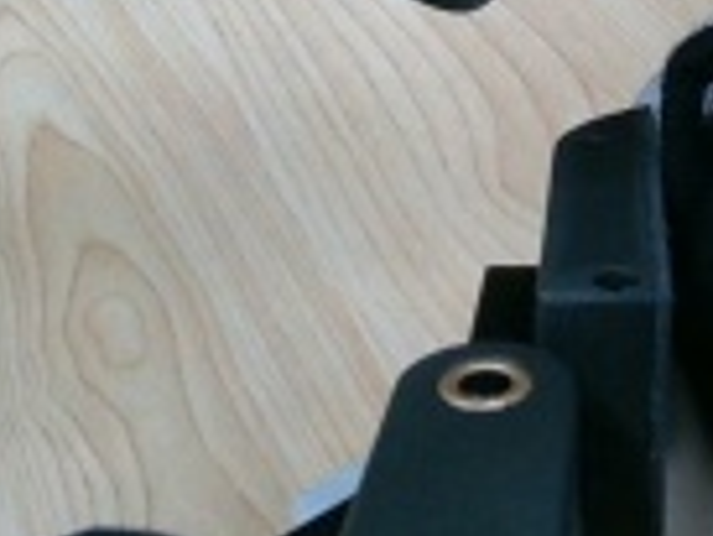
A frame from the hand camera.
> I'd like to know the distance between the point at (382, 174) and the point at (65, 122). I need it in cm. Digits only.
10.0
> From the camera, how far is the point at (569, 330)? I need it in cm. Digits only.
7.3
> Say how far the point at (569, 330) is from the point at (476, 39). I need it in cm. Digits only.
26.4
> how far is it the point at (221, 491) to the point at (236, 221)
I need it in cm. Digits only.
7.8
